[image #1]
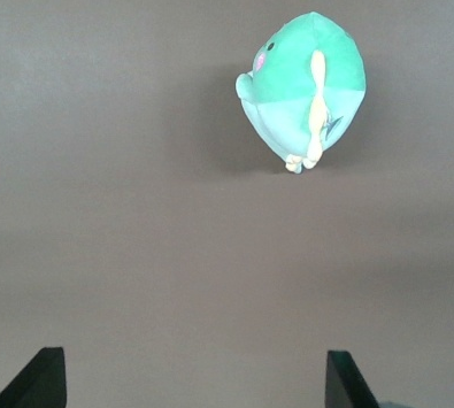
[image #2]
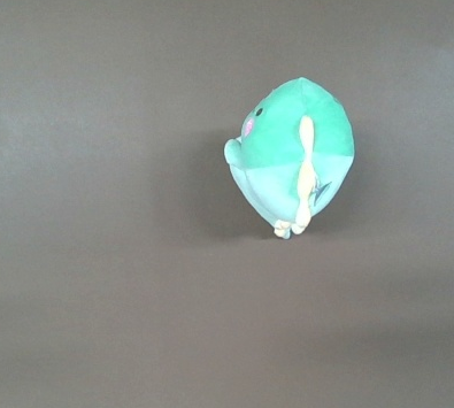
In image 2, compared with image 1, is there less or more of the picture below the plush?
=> Less.
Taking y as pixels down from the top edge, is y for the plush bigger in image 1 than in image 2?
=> No.
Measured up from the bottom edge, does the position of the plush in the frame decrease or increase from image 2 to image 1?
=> Increase.
